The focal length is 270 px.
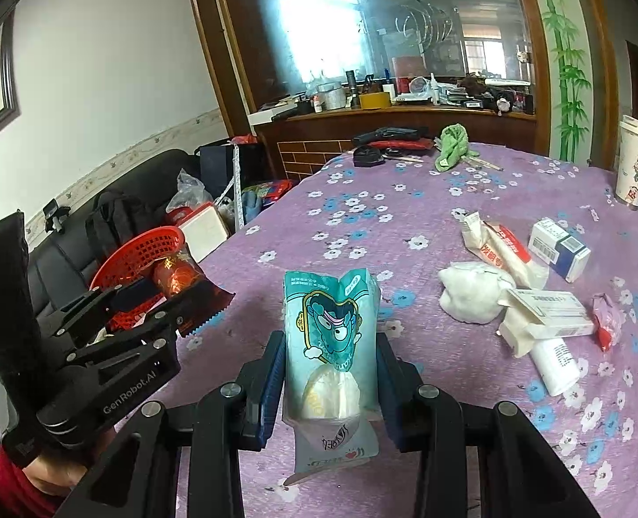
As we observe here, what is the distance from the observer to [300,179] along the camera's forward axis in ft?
4.155

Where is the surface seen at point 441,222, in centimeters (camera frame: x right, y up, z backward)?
(16.4, 5.0, -33.7)

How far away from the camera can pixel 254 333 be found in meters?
0.258

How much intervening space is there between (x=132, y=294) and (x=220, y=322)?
124 millimetres

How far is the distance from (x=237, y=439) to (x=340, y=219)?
0.362m

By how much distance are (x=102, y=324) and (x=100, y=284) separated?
12.93 inches

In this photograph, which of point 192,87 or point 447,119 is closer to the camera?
point 447,119

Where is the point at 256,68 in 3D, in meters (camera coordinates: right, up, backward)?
(-0.320, 0.958, -1.094)

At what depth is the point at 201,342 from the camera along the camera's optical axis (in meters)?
0.261

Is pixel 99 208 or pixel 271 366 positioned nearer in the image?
pixel 271 366

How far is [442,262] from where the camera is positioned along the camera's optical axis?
0.911 ft

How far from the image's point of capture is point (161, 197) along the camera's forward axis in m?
1.130

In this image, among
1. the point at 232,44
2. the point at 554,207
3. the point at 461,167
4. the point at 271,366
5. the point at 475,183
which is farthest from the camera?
the point at 232,44

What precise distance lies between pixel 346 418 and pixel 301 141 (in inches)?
45.97

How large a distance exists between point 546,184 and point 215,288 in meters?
0.570

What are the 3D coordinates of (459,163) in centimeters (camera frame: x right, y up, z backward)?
(30.0, 20.8, -50.1)

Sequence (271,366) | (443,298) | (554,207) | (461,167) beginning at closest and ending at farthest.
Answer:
(271,366) < (443,298) < (554,207) < (461,167)

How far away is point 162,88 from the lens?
46.08 inches

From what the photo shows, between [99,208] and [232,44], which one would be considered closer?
[99,208]

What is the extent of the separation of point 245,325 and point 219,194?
1072 millimetres

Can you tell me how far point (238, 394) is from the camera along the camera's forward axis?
0.239 ft

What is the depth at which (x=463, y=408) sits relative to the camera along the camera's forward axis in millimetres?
66

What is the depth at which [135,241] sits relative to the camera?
445 millimetres
